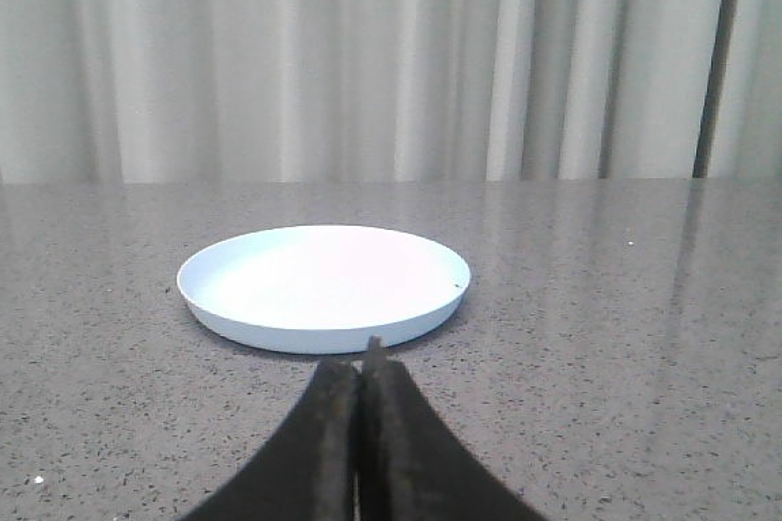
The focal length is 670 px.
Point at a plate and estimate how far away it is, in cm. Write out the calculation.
Pixel: (312, 290)
Endpoints: (183, 295), (468, 283)
Span in pixels = √((468 − 183)² + (295 − 283)²) = 285 px
Actual span ≈ 17.5 cm
Depth = focal length × actual span / span in pixels = 670 × 17.5 / 285 = 41.1 cm
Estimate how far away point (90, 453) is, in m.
0.275
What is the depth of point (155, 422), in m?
0.297
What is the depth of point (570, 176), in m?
0.777
